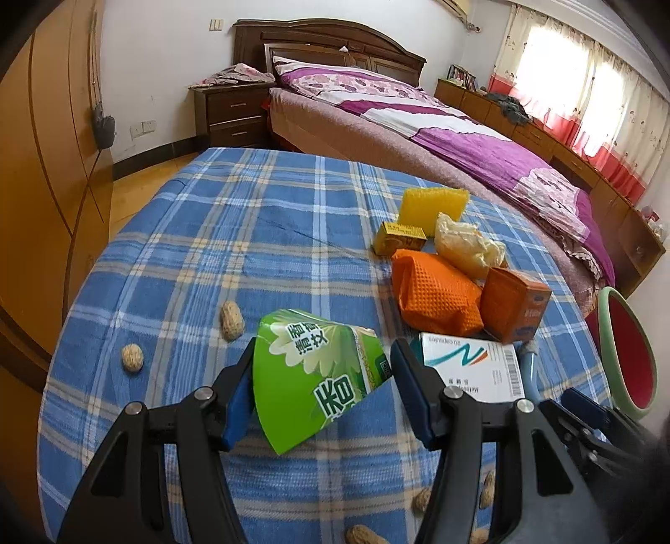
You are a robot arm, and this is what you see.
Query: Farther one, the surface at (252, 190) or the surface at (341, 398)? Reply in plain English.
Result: The surface at (252, 190) is further away.
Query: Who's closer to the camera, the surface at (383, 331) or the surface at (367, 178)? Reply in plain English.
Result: Looks like the surface at (383, 331).
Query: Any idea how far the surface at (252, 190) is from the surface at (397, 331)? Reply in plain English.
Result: About 21.0 cm.
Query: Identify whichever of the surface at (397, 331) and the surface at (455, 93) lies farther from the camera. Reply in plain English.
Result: Probably the surface at (455, 93).
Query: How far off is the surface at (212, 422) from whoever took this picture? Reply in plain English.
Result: 6.6 cm, roughly.
